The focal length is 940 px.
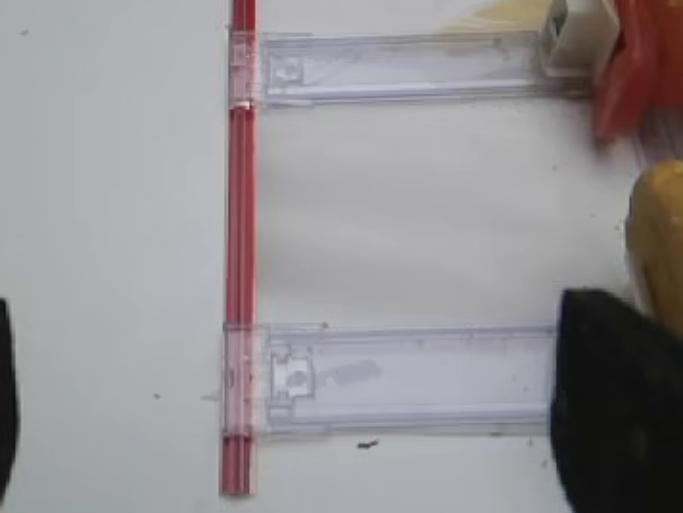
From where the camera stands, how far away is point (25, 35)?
16.01 inches

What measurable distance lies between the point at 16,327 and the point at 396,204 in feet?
0.495

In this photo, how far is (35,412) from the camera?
333 millimetres

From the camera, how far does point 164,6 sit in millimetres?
415

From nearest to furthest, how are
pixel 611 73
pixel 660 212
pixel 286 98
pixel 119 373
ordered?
1. pixel 660 212
2. pixel 119 373
3. pixel 611 73
4. pixel 286 98

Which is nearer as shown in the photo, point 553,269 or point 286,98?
point 553,269

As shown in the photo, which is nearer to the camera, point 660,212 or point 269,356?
point 660,212

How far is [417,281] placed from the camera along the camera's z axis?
0.357 m

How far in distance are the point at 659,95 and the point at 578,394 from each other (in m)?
0.270

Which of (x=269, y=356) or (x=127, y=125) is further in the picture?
(x=127, y=125)

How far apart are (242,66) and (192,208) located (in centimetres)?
7.2

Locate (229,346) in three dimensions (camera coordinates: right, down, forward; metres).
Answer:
(-0.041, 0.032, 0.345)

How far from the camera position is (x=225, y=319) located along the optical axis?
34.9 centimetres

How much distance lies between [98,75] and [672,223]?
244 millimetres

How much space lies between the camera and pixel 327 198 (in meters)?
0.371

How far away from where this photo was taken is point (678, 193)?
0.901 ft

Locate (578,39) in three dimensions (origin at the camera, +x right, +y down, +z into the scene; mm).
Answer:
(94, -86, 373)

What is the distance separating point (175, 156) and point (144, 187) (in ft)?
0.060

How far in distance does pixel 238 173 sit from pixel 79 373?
0.322 ft

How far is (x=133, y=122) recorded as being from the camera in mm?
387

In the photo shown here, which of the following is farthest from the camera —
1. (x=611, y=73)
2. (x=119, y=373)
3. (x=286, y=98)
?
(x=286, y=98)

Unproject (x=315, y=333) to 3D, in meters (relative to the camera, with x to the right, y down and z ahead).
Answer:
(-0.010, 0.028, 0.347)

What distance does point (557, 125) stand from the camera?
388mm
